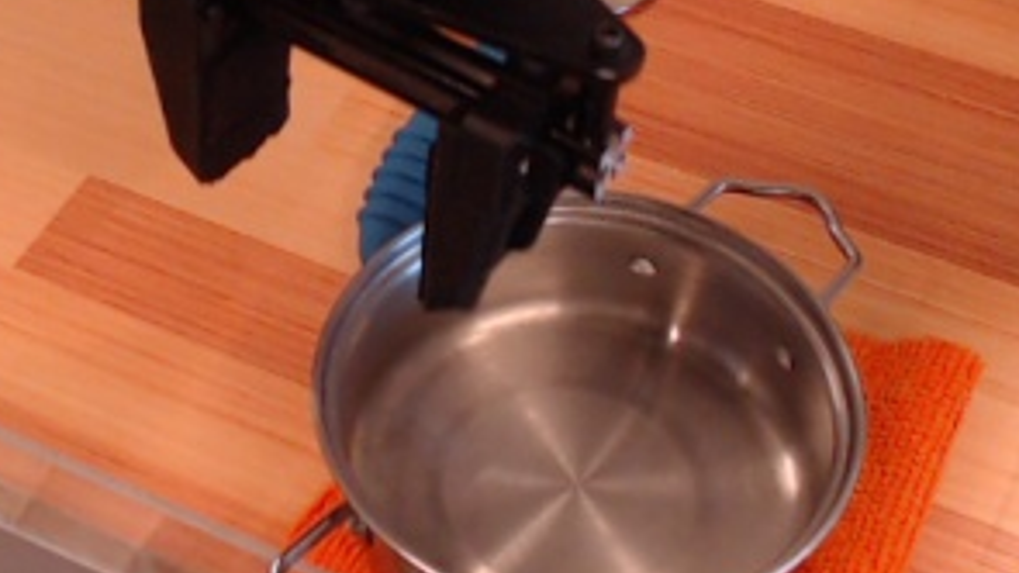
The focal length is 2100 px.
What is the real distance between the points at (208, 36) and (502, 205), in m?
0.06
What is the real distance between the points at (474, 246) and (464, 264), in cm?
0.6
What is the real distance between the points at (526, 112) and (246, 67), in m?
0.07
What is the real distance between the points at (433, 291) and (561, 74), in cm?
5.3
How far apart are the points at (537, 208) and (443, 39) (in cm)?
4.0
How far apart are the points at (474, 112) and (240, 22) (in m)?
0.06
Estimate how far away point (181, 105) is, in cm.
38.5
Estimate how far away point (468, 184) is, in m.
0.35
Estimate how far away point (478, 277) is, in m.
0.36
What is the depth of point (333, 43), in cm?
36.4
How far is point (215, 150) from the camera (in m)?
0.39
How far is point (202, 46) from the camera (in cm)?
37.2
